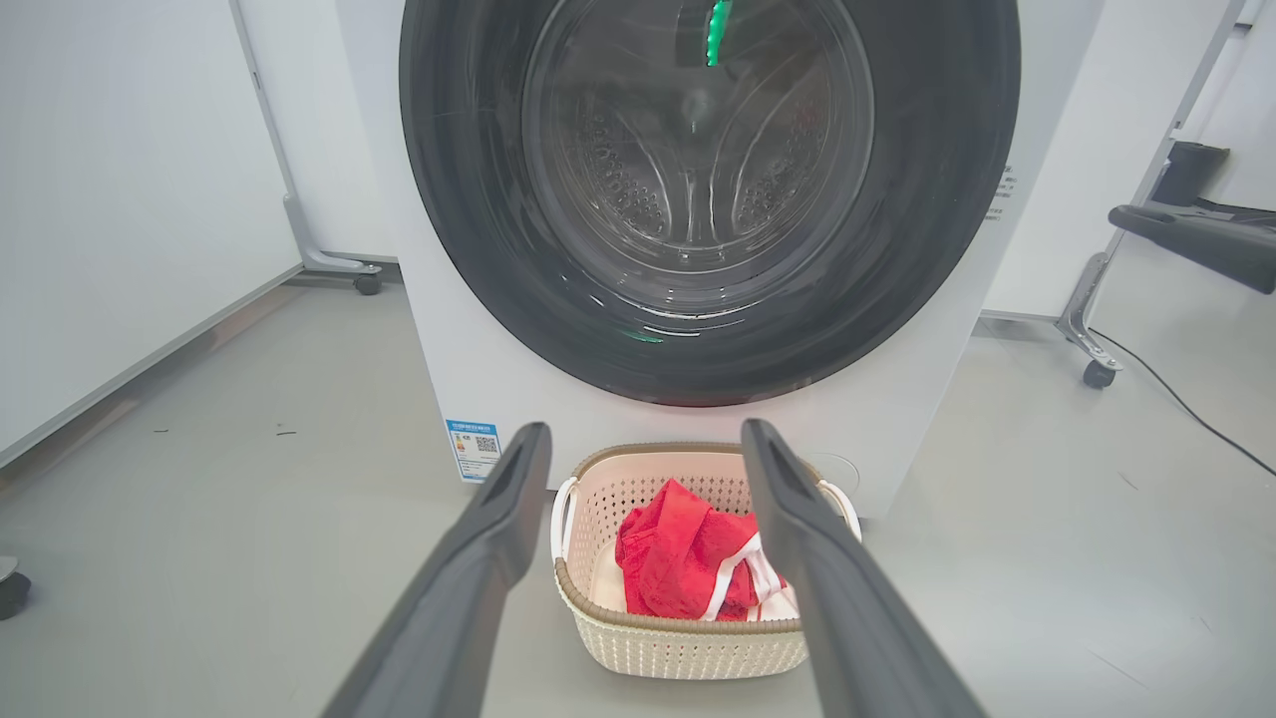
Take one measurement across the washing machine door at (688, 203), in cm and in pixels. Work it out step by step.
True span ≈ 46.9 cm
Edge pixels: (425, 203), (989, 203)
Apparent span = 989 - 425 = 564 px
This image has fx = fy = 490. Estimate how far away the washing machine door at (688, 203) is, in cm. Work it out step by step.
Distance from the camera = focal length * true span / apparent span = 490 * 46.9 / 564 = 40.7 cm
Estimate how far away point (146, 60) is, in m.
0.72
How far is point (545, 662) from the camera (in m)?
0.50
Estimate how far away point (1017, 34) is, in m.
0.33
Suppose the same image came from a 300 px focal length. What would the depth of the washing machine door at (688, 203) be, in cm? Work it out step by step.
Distance from the camera = focal length * true span / apparent span = 300 * 46.9 / 564 = 24.9 cm
